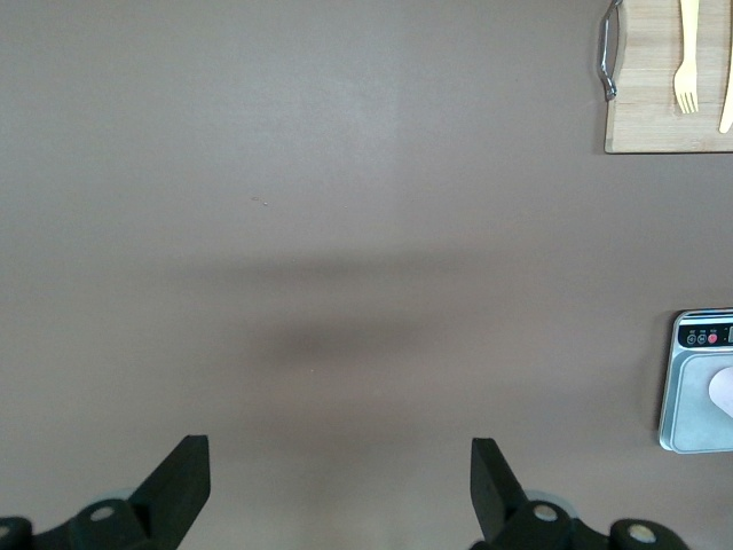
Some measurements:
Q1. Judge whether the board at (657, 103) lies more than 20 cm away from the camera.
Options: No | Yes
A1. Yes

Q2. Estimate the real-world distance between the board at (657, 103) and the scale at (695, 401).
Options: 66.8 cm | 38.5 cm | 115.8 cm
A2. 38.5 cm

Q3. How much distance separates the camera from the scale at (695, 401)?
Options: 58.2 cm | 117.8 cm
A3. 58.2 cm

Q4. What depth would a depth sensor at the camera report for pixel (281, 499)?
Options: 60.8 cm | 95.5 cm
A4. 60.8 cm

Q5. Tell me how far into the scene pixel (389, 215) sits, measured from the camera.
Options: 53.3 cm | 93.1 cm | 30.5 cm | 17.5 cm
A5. 53.3 cm

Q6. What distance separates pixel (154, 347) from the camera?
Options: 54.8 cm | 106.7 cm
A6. 54.8 cm

